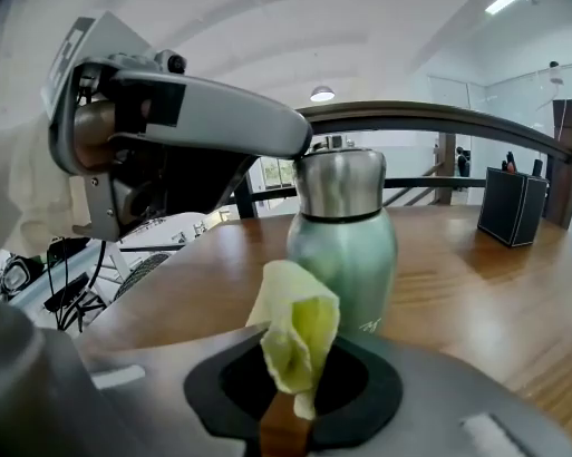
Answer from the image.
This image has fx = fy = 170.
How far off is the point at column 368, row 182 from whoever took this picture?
about 7.7 centimetres
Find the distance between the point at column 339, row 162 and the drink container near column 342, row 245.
about 4.0 centimetres
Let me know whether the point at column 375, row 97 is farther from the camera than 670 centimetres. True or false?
false
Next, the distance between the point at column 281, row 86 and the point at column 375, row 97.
about 286.1 centimetres
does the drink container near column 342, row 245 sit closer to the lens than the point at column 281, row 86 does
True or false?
true
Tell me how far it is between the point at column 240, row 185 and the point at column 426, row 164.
about 238.5 centimetres
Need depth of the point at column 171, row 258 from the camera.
about 34.3 centimetres
